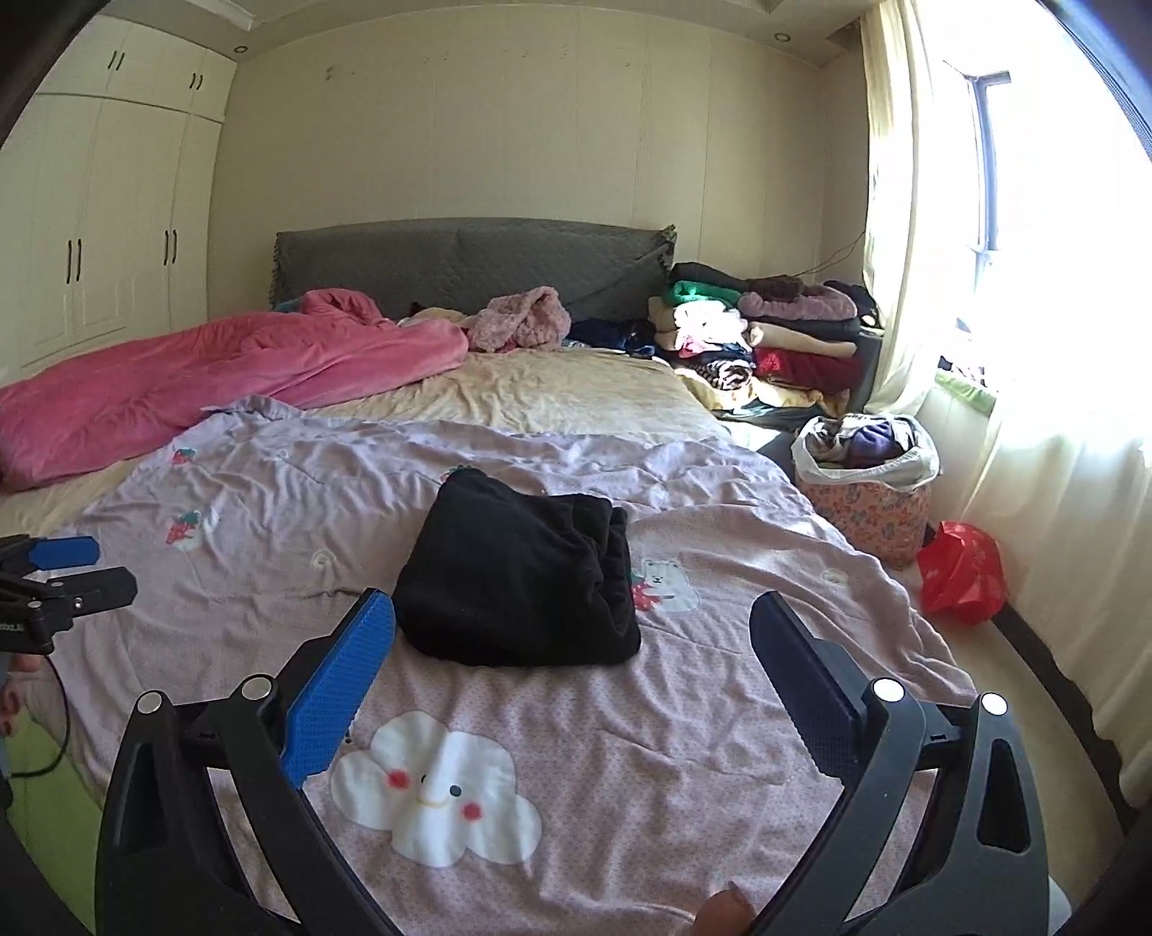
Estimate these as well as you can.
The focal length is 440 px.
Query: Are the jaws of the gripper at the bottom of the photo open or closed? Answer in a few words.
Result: They are open.
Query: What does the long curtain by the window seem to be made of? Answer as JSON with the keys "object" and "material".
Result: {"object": "curtain", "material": "fabric"}
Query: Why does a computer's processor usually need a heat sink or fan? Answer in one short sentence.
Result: It gives off heat as it works and must be kept from overheating.
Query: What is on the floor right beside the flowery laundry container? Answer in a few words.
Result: A red bag.
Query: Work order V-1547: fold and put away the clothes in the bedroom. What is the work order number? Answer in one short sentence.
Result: The work order number is V-1547.
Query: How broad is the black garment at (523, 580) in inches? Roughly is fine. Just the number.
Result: 7
